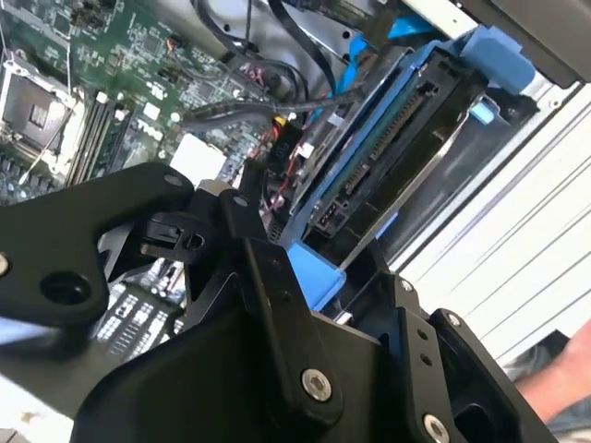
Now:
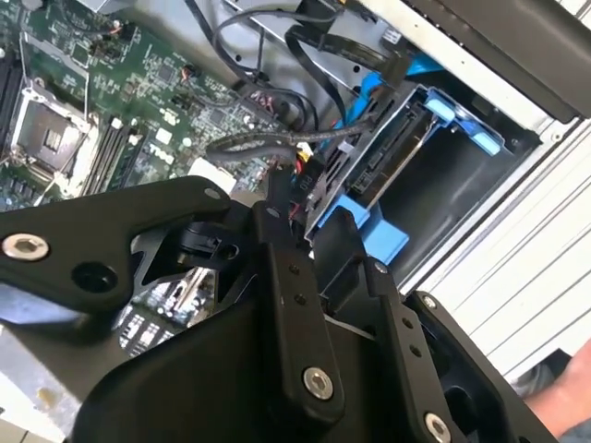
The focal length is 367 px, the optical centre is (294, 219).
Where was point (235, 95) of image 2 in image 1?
[224, 67]
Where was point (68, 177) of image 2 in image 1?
[56, 154]
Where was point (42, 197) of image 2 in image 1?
[26, 175]
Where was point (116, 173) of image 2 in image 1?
[103, 149]
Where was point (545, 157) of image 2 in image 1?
[542, 125]
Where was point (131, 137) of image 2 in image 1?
[117, 112]
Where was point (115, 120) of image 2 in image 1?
[101, 94]
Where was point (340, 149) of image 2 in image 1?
[330, 123]
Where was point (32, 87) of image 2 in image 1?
[14, 59]
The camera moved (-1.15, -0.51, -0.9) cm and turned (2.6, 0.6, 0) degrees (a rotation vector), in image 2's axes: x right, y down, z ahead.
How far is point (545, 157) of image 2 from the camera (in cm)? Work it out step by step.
Match in image 1: (542, 125)
Lens distortion: small
Without the rotation = (542, 125) rotated by (-2.6, -0.6, 0) degrees = (534, 143)
Shift in y = 143 − 157 = -14 px
Pixels from centre = 143 − 219 = -76 px
Depth = (focal length × move down − pixels from centre × move ahead) / shift = (367 × (-0.51) − (-76) × (-0.9)) / (-14) = (-187.17 − 68.4) / (-14) = -255.57 / (-14) = 18.3 cm
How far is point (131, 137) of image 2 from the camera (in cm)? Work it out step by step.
Match in image 1: (117, 112)
Lens distortion: small
Without the rotation = (117, 112) rotated by (-2.6, -0.6, 0) degrees = (114, 129)
Shift in x = 114 − 131 = -17 px
Pixels from centre = 114 − 294 = -180 px
Depth = (focal length × move right − pixels from centre × move ahead) / shift = (367 × (-1.15) − (-180) × (-0.9)) / (-17) = (-422.05 − 162) / (-17) = -584.05 / (-17) = 34.4 cm
